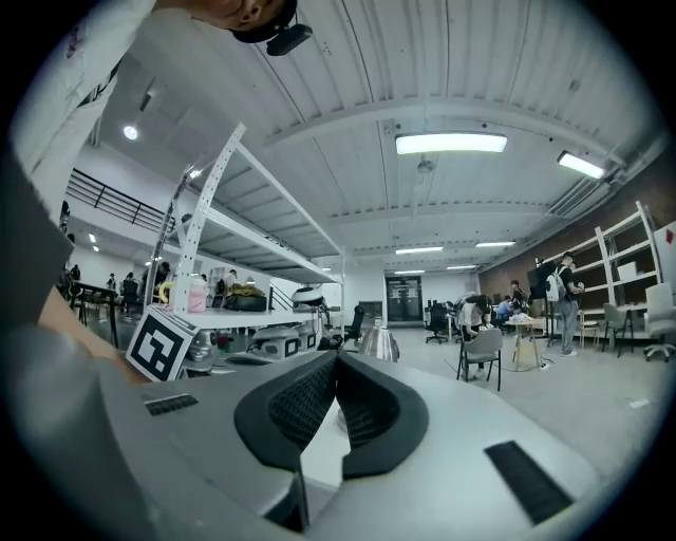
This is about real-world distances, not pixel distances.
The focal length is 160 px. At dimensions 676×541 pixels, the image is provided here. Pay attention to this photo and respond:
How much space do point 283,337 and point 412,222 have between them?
11.111ft

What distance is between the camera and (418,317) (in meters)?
4.79

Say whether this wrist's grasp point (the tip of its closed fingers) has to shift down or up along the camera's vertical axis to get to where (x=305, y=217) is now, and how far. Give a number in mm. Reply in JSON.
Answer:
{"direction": "up", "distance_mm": 520}

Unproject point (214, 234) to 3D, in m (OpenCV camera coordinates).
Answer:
(-0.659, -0.191, 0.715)

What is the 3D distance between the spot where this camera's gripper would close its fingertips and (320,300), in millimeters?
1510

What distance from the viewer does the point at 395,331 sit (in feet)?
16.30

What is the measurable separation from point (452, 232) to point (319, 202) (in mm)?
3470

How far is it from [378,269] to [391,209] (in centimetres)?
275.4

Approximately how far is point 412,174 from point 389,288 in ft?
13.05

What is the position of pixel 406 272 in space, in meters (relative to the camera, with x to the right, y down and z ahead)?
(2.281, 0.075, 5.133)

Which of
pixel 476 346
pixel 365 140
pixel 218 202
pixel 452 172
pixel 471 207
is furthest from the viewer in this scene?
pixel 471 207

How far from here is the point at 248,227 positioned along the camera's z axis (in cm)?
140.6

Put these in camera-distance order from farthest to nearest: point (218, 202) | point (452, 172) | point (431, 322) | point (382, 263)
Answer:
point (382, 263), point (431, 322), point (452, 172), point (218, 202)

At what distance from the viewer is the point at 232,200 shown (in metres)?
1.05

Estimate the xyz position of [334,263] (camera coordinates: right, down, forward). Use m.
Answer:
(-0.137, -0.203, 5.151)

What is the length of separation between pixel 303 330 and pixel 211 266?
518.8cm

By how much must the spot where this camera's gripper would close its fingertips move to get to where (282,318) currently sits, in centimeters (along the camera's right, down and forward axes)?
(-33.8, 24.8, 82.5)

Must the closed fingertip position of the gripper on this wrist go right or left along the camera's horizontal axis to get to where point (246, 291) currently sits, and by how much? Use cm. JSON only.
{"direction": "left", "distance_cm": 68.8}

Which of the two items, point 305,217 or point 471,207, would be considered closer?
point 305,217

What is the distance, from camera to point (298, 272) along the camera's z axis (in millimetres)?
1542

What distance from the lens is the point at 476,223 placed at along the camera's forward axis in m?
3.02

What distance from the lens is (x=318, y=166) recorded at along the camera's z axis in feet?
6.39

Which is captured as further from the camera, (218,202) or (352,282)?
(352,282)

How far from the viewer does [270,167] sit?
1.90 meters

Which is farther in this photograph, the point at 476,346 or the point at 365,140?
the point at 365,140

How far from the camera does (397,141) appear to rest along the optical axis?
1.19 meters

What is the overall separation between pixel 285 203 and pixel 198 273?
6473 mm
